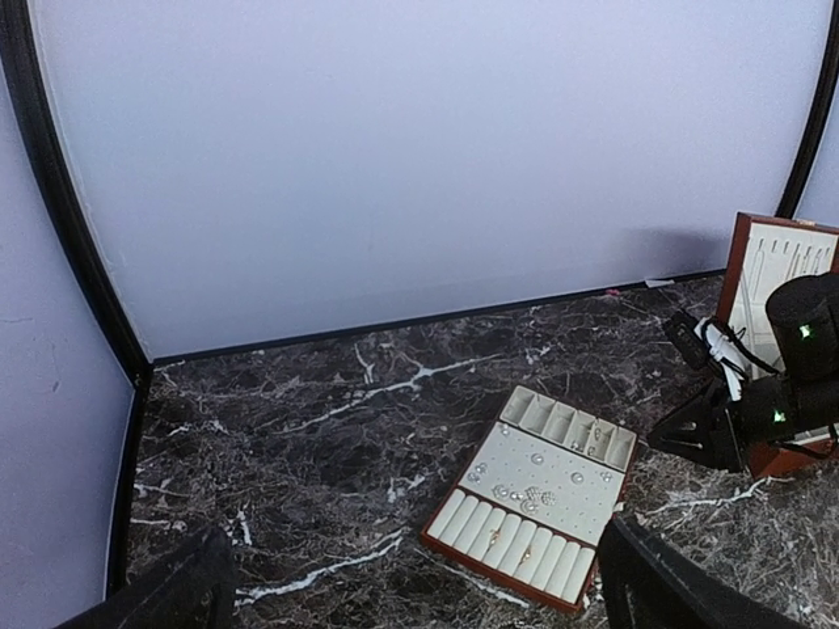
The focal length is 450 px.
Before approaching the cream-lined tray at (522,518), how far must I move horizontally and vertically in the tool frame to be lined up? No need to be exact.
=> Right by 0.10 meters / down by 0.23 meters.
